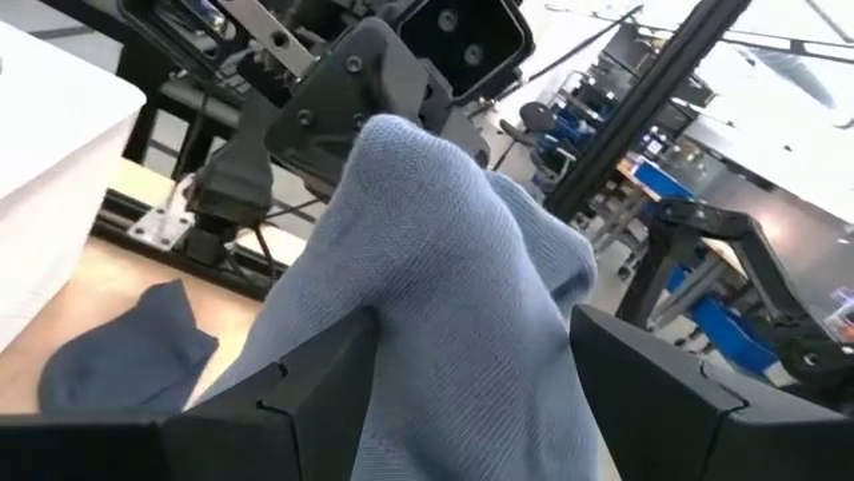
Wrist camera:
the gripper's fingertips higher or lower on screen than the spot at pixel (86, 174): lower
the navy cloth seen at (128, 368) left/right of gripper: left
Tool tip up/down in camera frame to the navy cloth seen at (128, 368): down
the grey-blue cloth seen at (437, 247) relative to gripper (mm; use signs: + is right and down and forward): (-9, -22, -6)
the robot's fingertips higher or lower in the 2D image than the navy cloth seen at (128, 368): higher
